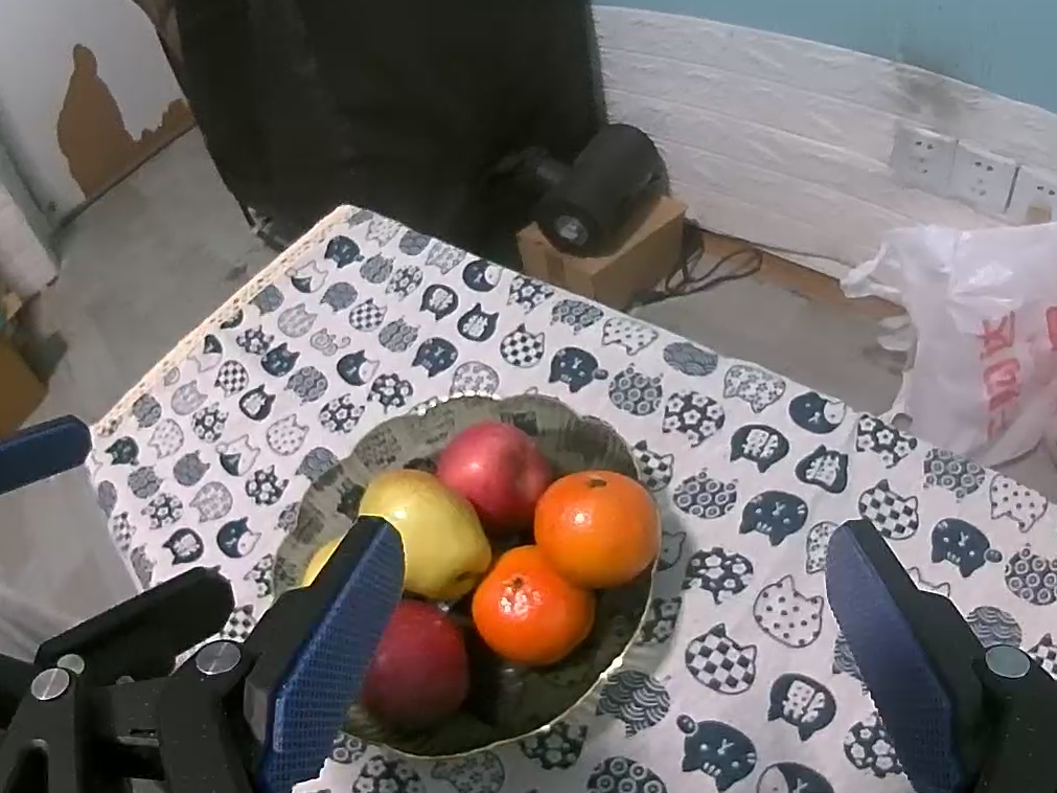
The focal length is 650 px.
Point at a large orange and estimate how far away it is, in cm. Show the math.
Position in the image: (593, 523)
Edges: (534, 529), (659, 529)
Apparent size = 659 - 534 = 125 px
Physical size ~ 6.2 cm
Depth = focal length * physical size / apparent size = 650 * 6.2 / 125 = 32.2 cm
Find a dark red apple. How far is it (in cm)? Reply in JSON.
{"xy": [419, 670], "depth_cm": 29.1}
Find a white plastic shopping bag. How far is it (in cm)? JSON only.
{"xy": [994, 301], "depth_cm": 65.4}
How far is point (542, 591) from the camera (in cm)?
31.9
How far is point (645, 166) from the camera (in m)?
1.014
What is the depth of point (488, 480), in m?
0.362
